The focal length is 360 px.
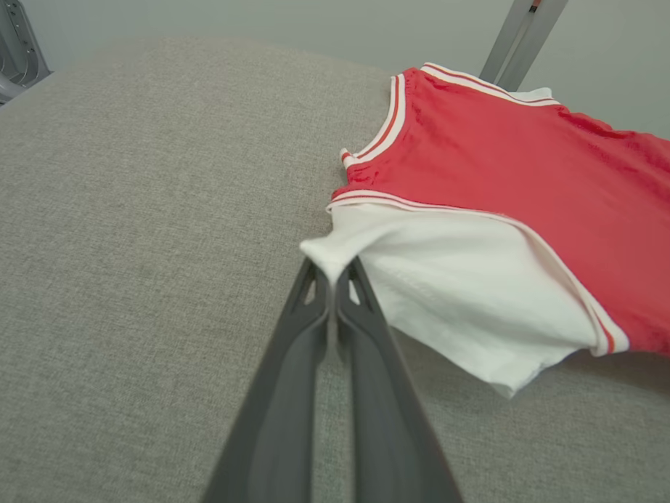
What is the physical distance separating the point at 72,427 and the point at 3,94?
2.970ft

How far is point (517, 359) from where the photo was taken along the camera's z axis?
143 mm

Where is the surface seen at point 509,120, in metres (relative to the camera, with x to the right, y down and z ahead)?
(0.163, -0.123, 0.332)

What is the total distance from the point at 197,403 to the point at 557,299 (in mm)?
161

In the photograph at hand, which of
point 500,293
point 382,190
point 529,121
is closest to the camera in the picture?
point 500,293

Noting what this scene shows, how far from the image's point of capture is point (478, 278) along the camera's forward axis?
130mm

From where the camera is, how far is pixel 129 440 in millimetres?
150

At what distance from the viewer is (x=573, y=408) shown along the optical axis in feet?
0.60

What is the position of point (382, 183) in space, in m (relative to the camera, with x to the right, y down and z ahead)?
(0.033, -0.047, 0.245)

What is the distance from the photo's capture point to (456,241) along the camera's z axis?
13.0 centimetres

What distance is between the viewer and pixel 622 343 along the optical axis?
0.497ft

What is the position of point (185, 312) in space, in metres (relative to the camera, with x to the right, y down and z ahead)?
(-0.078, 0.031, 0.181)

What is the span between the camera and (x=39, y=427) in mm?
147

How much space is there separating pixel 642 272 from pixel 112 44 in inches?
20.16

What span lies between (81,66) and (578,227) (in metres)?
0.46

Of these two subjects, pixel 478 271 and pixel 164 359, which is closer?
pixel 478 271

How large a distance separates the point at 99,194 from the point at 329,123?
0.585ft

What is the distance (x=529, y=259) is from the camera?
149 mm

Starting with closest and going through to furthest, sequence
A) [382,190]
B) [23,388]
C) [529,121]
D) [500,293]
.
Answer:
[500,293] → [23,388] → [382,190] → [529,121]

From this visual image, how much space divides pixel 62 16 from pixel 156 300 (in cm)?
87.4

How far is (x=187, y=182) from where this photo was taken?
0.758 ft

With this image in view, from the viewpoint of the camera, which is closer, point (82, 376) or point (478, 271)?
point (478, 271)
